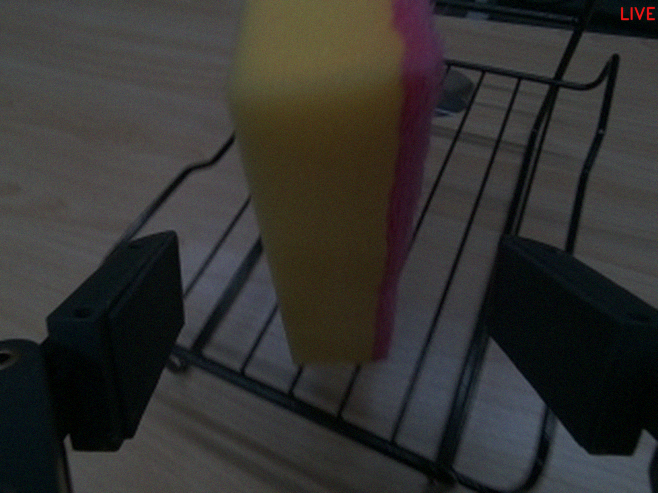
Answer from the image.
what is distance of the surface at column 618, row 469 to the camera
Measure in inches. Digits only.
6

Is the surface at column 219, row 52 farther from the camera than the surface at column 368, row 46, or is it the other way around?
surface at column 219, row 52

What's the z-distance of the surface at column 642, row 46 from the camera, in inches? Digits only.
11

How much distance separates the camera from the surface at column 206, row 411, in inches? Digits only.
7

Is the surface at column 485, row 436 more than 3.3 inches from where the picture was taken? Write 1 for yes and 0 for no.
1

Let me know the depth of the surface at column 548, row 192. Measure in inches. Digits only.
9

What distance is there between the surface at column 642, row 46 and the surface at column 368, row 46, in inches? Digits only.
12

